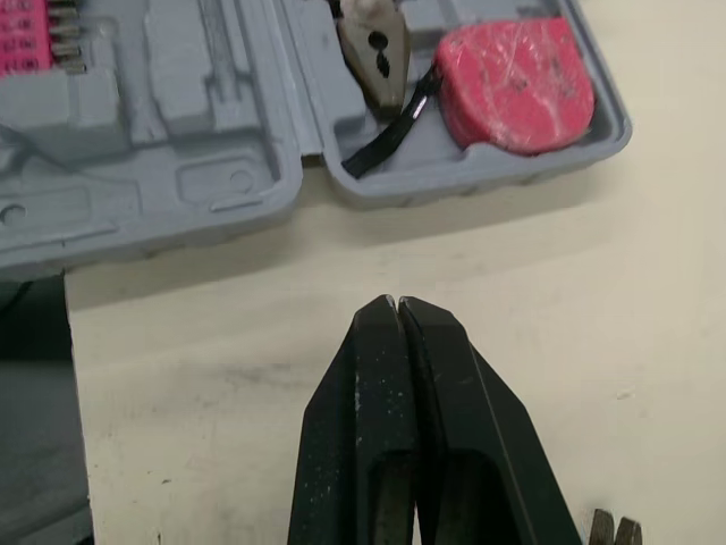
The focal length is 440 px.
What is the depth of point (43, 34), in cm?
14.2
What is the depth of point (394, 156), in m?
0.169
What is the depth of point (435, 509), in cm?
6.1
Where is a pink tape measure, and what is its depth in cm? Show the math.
Location: (511, 82)
Edge pixels: (455, 30), (470, 144)
Size in the image = √((470 - 455)² + (144 - 30)²) = 115 px
True size ≈ 4.4 cm
Distance = focal length · true size / size in the image = 440 · 4.4 / 115 = 16.8 cm
